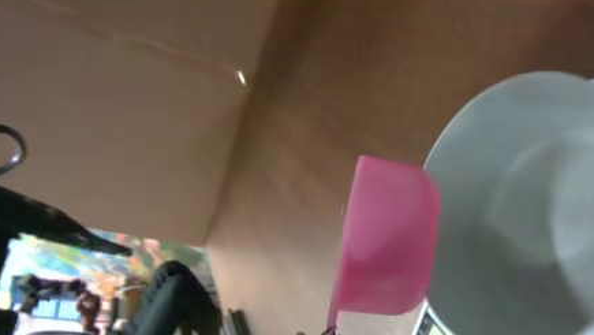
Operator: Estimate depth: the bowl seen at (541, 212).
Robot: The depth is 20.9 cm.
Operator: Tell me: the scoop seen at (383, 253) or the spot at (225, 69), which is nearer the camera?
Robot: The scoop seen at (383, 253).
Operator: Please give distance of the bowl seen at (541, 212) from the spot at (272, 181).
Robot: Approximately 53.3 cm.
